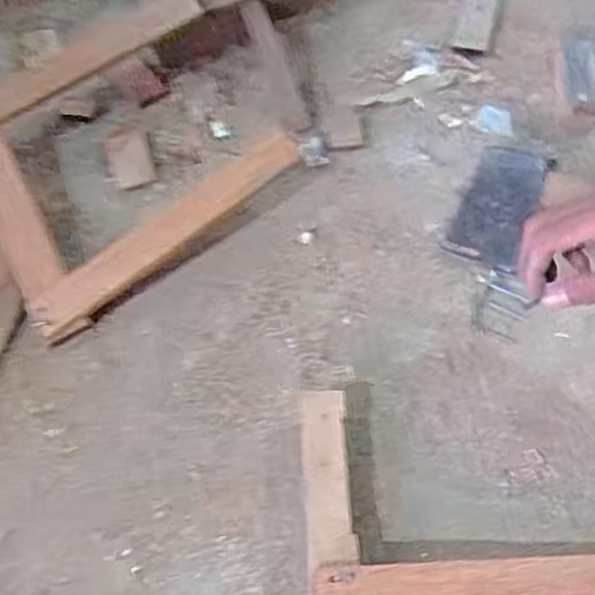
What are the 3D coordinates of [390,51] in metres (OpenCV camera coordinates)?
(0.097, -0.255, 0.718)

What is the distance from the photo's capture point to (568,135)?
642mm

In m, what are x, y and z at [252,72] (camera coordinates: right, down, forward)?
(-0.045, -0.224, 0.697)

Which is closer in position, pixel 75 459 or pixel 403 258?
pixel 75 459

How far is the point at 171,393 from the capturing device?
0.529m

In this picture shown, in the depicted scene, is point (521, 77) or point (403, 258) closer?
point (403, 258)

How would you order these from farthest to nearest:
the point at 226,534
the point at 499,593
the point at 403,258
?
the point at 403,258, the point at 226,534, the point at 499,593

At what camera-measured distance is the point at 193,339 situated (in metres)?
0.559

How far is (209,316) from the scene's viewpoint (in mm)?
567

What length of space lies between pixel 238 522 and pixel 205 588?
45mm

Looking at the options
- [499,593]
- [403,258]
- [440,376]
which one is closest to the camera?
[499,593]

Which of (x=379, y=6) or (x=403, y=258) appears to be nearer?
(x=403, y=258)

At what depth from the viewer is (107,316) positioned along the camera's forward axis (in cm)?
56.7

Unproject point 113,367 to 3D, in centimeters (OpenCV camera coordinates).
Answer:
(-14.1, 5.4, 54.4)

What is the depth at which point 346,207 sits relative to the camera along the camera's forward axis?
24.38 inches

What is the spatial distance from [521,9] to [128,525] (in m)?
0.621

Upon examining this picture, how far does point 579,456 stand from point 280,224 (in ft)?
0.993

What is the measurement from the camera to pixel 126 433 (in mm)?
516

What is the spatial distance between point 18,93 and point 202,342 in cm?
31.6

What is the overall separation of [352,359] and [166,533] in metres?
0.181

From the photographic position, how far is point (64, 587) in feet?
1.500

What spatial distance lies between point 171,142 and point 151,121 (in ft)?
0.123

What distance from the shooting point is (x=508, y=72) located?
0.691m
